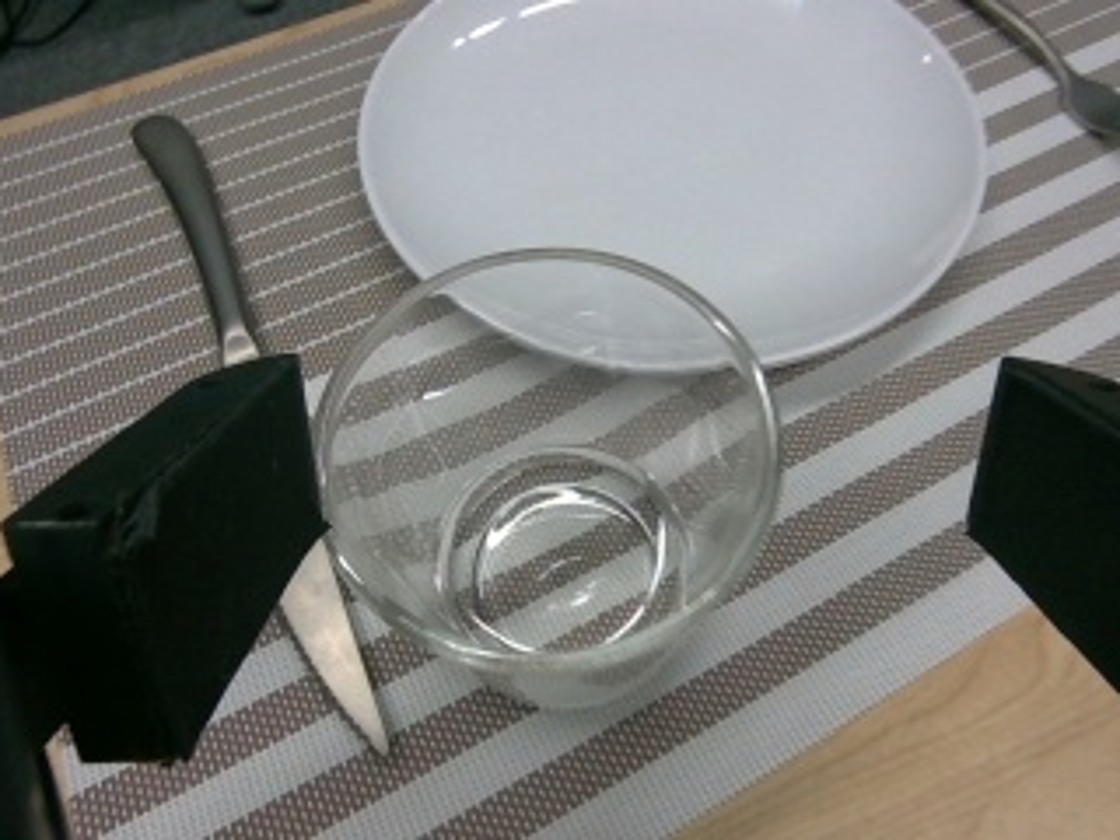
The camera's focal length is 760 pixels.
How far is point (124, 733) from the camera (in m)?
0.07
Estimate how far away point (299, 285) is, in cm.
23.7
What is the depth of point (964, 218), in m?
0.23
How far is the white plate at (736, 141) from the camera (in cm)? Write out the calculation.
Real size ≈ 19.0 cm
Edges: (365, 182), (981, 182)
Size in pixels = 981 - 365 = 616 px
Depth = focal length · real size / size in pixels = 760 · 19.0 / 616 = 23.4 cm
